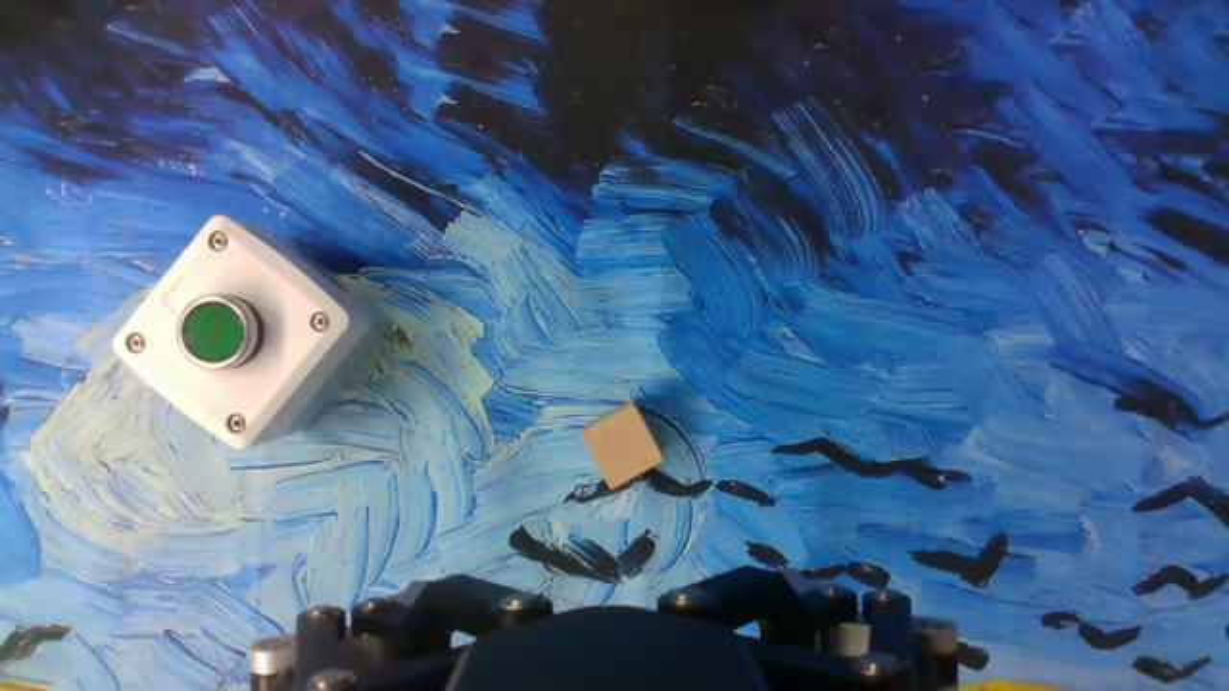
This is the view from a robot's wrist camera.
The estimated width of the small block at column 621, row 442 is 0.027 m.
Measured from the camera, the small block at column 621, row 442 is 0.393 m away.
